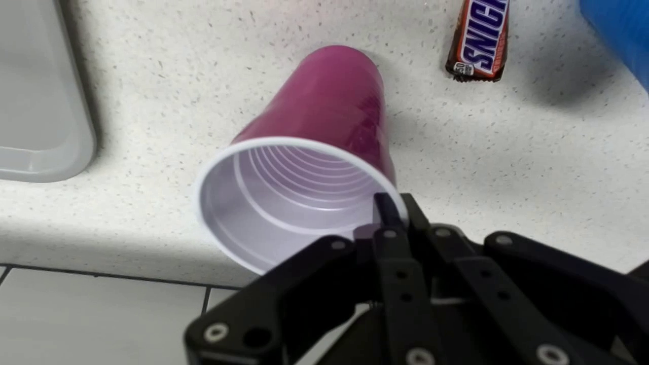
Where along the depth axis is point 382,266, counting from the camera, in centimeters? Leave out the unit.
9.8

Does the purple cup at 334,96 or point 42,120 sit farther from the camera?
point 42,120

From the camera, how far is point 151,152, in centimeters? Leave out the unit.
29.2

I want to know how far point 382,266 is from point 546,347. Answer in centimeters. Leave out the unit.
3.9

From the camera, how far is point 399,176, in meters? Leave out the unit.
0.323

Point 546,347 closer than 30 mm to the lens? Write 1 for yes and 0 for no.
0

